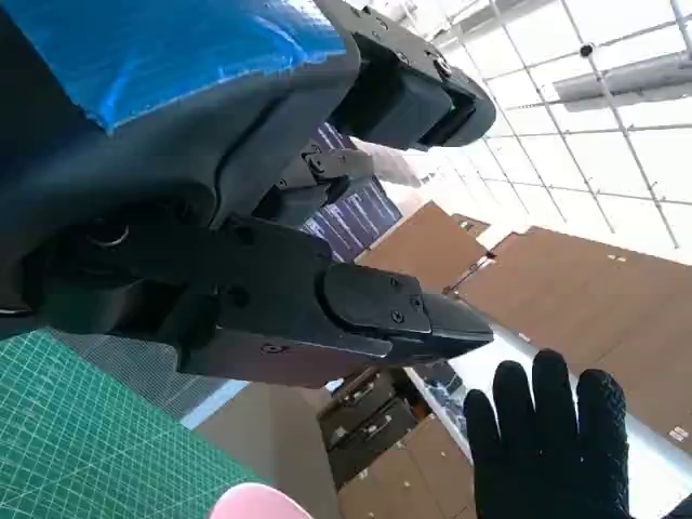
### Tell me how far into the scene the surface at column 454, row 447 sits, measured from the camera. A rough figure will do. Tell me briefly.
It's roughly 241cm from the lens.

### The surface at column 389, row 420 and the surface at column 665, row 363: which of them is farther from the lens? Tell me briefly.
I'd go with the surface at column 389, row 420.

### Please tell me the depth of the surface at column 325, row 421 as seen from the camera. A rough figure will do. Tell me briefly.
The surface at column 325, row 421 sits about 323cm away.

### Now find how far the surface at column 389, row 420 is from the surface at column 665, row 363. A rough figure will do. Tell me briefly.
The distance is about 161cm.

